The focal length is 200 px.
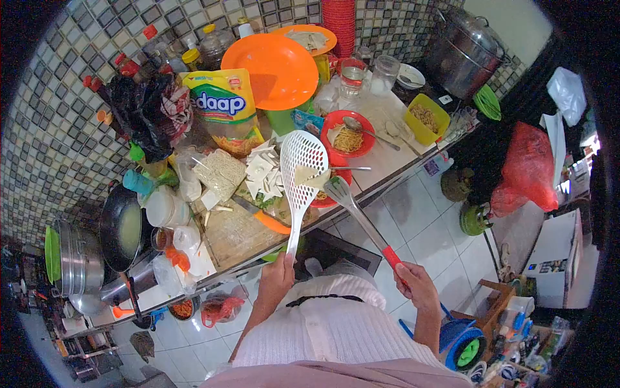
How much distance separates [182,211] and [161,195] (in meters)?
0.081

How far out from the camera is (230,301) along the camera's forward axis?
3.866ft

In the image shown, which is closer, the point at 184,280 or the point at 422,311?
the point at 422,311

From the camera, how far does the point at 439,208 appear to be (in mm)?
1350

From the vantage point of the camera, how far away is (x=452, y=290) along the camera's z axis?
122.2 centimetres

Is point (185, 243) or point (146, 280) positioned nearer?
point (185, 243)

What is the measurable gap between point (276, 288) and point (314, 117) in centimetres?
38.2

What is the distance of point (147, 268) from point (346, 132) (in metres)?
0.823

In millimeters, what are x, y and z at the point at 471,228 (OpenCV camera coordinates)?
(1357, 228, 1150)

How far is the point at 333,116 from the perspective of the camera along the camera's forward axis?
526mm

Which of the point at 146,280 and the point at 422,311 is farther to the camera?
the point at 146,280

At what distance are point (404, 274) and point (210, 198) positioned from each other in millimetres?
492

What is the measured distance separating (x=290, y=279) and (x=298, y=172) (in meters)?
0.224

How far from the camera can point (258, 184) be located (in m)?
0.491

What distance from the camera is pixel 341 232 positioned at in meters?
1.368

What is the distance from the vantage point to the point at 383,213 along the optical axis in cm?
141.1

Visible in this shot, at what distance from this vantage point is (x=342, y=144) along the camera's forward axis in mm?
507

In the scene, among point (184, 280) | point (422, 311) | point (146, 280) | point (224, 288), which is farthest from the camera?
point (224, 288)

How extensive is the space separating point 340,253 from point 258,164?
102.8cm

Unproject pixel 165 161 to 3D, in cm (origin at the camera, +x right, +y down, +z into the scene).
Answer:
(-38.8, -10.8, 46.2)

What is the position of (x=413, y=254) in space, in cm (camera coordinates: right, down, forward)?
(85.2, 42.0, 131.3)

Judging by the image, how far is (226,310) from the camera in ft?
3.656

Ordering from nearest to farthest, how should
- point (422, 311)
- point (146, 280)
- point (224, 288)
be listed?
point (422, 311) → point (146, 280) → point (224, 288)
